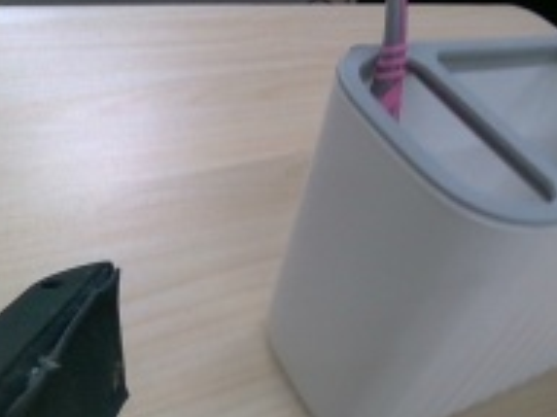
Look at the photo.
Point (106, 132) — depth? (Unit: centimetres)
31.4 centimetres
Point (552, 365) — depth? (Unit: centimetres)
25.3 centimetres
Point (293, 21) — depth? (Unit: centimetres)
46.4 centimetres
